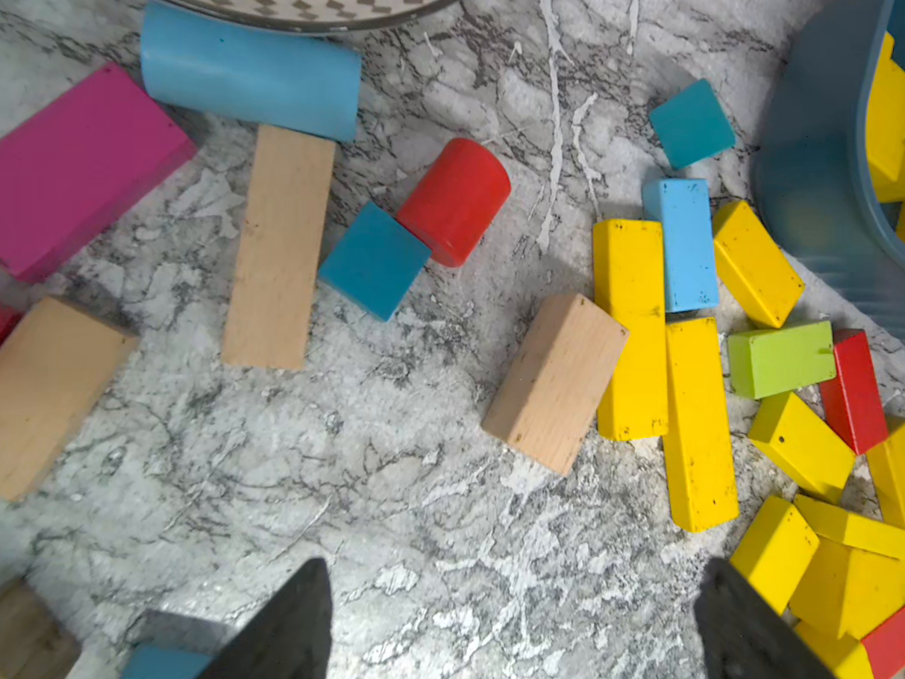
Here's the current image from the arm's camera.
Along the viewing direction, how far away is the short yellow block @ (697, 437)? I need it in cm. The distance between the camera and the short yellow block @ (697, 437) comes out to 22.7 cm.
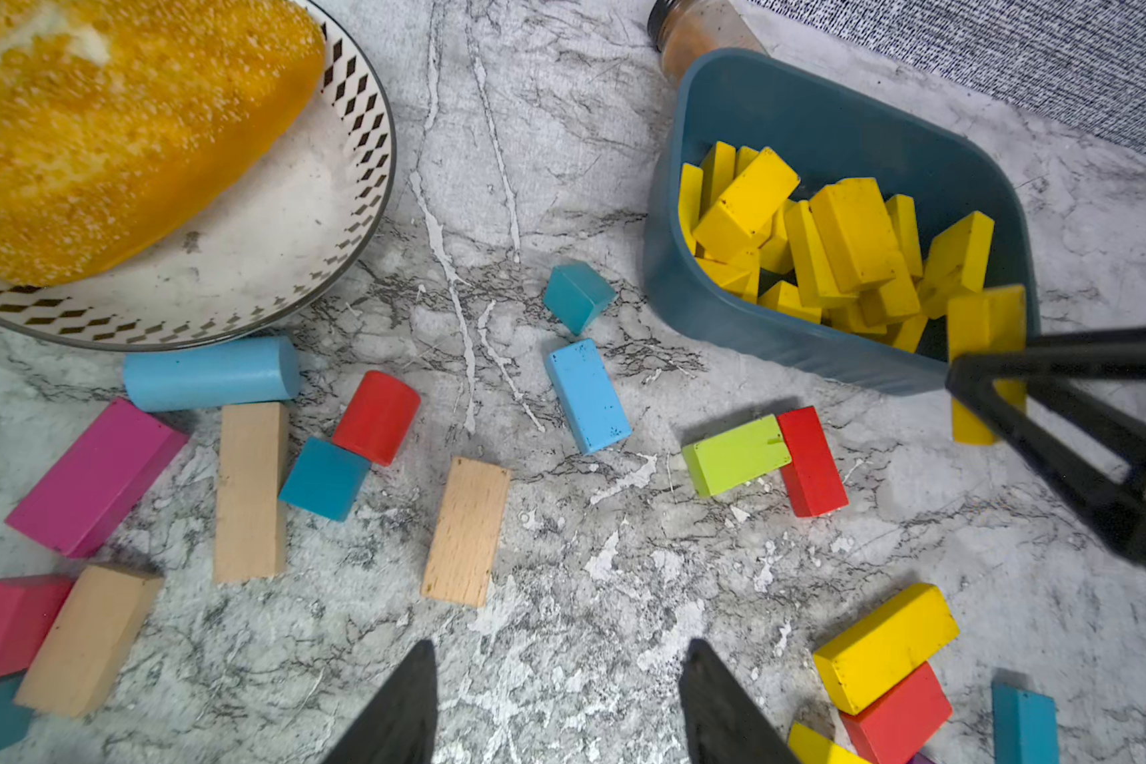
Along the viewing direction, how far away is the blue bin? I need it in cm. The distance between the camera and the blue bin comes out to 27.9 cm.
